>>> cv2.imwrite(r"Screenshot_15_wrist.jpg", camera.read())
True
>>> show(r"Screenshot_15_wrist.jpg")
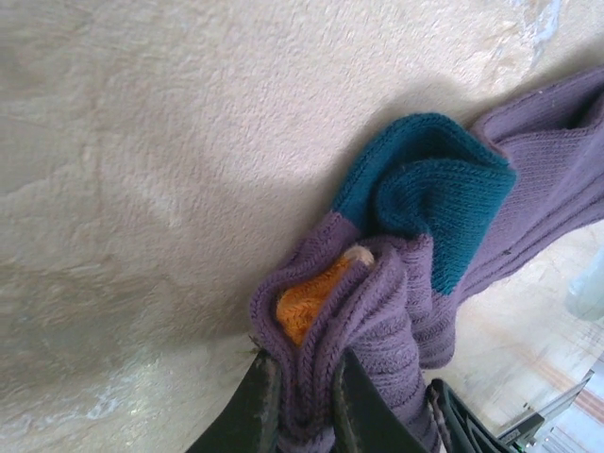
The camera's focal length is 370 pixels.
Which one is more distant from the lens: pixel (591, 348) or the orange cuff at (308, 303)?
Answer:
Pixel (591, 348).
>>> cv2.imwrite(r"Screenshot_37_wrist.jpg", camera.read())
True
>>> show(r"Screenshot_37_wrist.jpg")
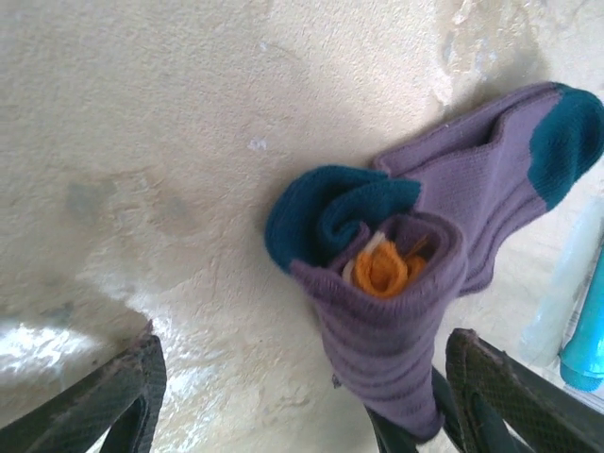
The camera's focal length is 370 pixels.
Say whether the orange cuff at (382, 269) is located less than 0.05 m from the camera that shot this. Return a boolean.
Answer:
False
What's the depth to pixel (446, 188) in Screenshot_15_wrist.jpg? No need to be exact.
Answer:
Around 0.09 m.
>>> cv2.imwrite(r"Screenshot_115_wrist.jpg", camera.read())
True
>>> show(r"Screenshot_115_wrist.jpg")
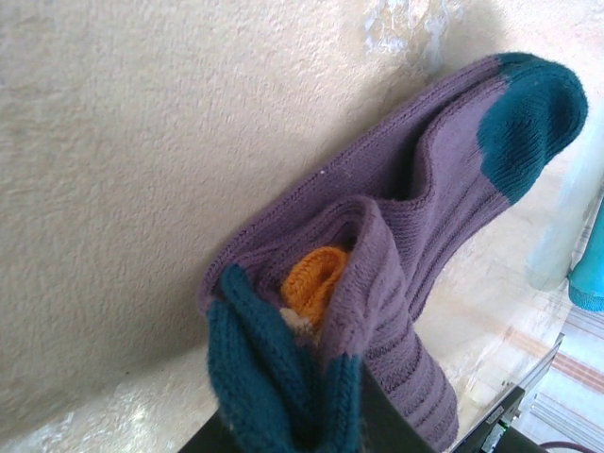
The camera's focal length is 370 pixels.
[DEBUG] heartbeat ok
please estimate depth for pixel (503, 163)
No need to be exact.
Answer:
Around 0.14 m.
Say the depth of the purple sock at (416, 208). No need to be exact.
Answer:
Around 0.10 m.
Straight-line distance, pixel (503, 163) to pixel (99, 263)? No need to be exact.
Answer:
Around 0.14 m.
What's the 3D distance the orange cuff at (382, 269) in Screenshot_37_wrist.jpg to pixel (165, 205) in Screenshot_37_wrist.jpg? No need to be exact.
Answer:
Around 0.06 m.
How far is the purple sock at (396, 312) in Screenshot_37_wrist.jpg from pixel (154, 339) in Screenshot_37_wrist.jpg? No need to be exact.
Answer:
Around 0.06 m.
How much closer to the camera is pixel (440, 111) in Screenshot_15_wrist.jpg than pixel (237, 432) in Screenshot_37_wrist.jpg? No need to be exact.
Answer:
0.03 m.
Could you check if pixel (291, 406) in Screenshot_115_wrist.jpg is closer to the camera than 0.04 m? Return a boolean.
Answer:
False
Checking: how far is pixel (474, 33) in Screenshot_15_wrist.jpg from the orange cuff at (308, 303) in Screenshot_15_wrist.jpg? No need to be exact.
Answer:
Around 0.08 m.
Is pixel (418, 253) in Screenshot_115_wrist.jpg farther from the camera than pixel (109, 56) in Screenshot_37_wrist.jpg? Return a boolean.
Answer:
True
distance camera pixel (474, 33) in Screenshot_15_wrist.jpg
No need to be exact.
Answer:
Around 0.10 m.
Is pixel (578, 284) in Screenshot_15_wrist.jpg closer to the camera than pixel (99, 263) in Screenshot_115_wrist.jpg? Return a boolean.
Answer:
False
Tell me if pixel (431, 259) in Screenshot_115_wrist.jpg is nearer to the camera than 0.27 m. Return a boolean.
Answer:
True
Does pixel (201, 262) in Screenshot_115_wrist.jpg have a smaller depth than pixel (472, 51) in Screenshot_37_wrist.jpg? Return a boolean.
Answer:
True
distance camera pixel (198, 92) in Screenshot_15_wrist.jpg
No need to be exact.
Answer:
Around 0.07 m.
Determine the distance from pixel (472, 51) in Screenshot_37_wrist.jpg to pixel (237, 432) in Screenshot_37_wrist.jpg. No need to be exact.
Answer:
Around 0.17 m.
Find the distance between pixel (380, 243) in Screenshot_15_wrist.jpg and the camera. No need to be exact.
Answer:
Around 0.09 m.
